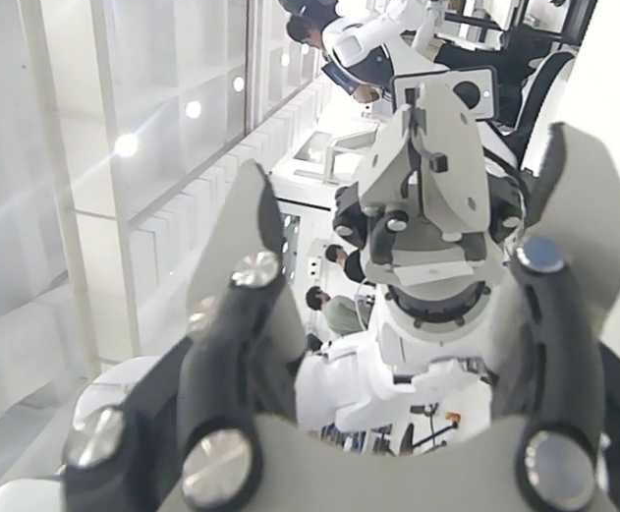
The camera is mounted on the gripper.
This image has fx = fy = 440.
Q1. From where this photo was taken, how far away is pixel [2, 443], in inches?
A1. 178.9

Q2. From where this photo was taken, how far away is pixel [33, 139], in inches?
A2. 146.2

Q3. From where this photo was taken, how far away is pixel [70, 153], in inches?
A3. 146.4

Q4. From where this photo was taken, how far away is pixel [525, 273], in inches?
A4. 3.1

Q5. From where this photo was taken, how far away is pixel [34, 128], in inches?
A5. 144.8

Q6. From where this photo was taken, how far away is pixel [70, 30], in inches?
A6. 125.5

